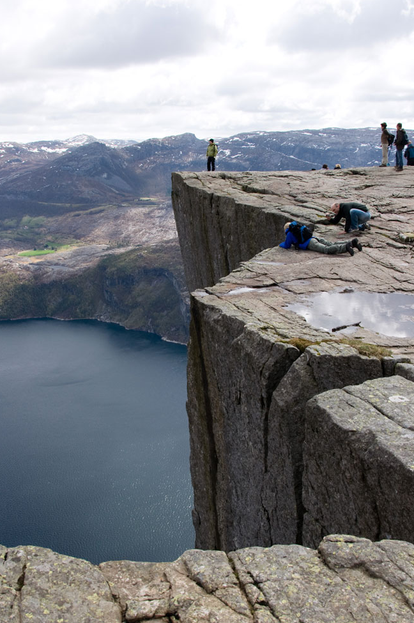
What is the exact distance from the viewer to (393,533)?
17.7 feet

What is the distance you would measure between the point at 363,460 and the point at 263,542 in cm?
468

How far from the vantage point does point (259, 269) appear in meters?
12.5

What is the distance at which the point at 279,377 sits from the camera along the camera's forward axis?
26.4ft

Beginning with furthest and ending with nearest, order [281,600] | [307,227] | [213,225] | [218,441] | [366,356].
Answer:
[213,225]
[307,227]
[218,441]
[366,356]
[281,600]

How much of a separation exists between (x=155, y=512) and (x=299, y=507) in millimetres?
47416

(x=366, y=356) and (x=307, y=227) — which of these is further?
(x=307, y=227)

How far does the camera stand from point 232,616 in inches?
159

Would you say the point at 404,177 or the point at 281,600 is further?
the point at 404,177

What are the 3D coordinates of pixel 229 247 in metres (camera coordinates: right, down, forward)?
(0.91, -2.58, 20.21)

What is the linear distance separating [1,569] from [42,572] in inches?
13.7

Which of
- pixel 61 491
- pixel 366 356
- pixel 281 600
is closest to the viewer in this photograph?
pixel 281 600

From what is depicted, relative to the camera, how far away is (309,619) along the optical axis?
155 inches

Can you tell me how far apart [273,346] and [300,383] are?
793mm

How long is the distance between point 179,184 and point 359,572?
24150mm

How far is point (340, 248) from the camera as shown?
44.2ft

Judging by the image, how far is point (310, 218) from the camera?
53.1 ft

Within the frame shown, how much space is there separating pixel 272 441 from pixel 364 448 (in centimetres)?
262

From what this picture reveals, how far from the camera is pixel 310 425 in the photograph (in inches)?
267

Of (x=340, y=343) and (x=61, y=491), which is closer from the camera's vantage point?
(x=340, y=343)

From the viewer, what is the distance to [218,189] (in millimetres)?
21892

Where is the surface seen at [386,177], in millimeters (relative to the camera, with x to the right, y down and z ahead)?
(8301, -6196, 23303)

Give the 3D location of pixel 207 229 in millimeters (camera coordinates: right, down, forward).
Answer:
(12, -3647, 22278)
